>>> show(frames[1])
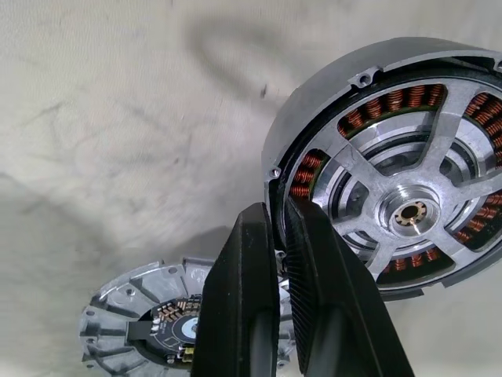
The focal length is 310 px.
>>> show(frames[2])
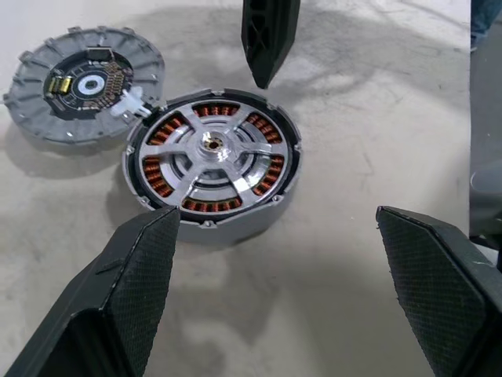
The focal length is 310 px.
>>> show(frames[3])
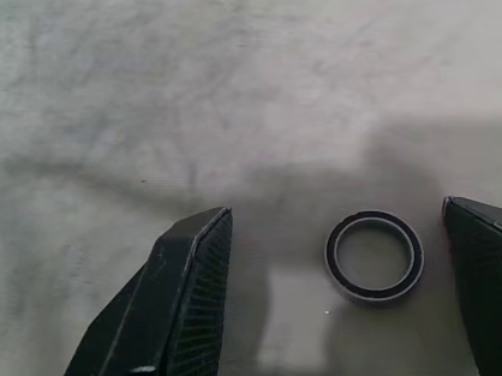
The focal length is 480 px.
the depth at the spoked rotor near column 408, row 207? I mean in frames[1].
About 9.4 centimetres
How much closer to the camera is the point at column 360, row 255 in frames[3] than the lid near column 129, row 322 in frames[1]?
3.6 centimetres
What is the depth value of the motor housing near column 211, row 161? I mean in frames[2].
About 15.3 centimetres
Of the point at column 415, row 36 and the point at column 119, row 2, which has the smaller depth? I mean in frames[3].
The point at column 415, row 36
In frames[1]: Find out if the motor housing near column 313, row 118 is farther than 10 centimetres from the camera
No
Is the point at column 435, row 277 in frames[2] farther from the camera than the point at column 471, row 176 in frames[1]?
No
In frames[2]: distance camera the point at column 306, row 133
About 19.3 centimetres
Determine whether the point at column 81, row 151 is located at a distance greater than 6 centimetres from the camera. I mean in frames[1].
Yes
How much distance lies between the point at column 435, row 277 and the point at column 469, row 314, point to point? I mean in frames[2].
About 1.2 centimetres
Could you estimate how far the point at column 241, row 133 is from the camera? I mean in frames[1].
About 13.0 centimetres
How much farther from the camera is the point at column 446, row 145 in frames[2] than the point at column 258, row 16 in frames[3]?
4.9 centimetres
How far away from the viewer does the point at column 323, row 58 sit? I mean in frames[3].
About 12.9 centimetres
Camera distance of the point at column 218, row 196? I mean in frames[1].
About 13.8 centimetres
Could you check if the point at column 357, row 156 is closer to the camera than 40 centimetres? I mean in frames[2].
Yes
